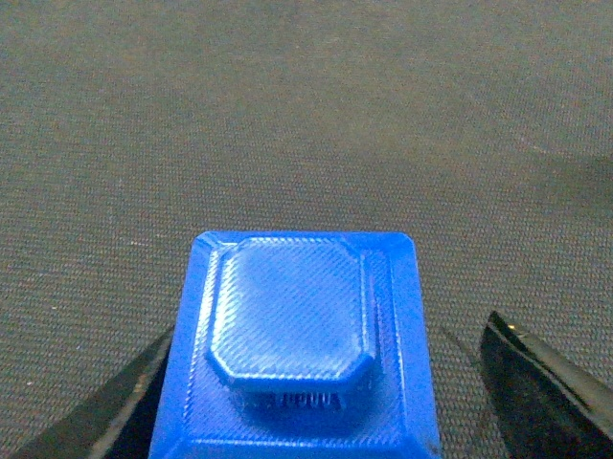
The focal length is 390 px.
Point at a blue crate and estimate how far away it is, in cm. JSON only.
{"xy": [299, 360], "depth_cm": 5.9}
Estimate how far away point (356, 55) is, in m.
0.234
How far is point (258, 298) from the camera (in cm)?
6.7
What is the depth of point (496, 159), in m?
0.184
